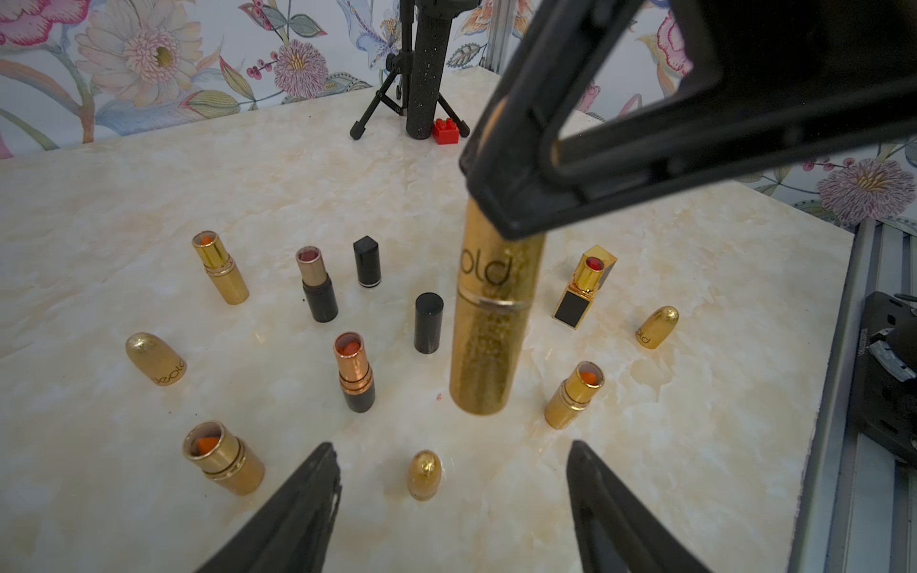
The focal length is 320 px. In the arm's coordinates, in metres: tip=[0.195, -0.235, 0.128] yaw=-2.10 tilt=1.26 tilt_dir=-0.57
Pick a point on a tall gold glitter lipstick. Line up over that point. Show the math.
Tall gold glitter lipstick: pixel (488, 317)
Spot straight below the gripper: (432, 537)
Offset right in the picture ≈ 0.004 m
Offset up in the picture ≈ 0.017 m
Picture right, in the arm's axes = (cos(yaw), sin(yaw)) = (cos(-2.10), sin(-2.10)) = (-0.505, -0.863)
Picture up, in the arm's axes = (-sin(yaw), cos(yaw)) = (0.863, -0.505)
Move = offset right × picture right + offset up × picture up = 0.004 × (-0.505, -0.863) + 0.017 × (0.863, -0.505) = (0.013, -0.012) m
Goal = tip + move = (0.195, -0.235) + (0.013, -0.012) = (0.208, -0.247) m
Length of the move = √(0.013² + (-0.012)²) = 0.018 m
Lined up before moving (within 0.02 m)? 0.018 < 0.02, so yes
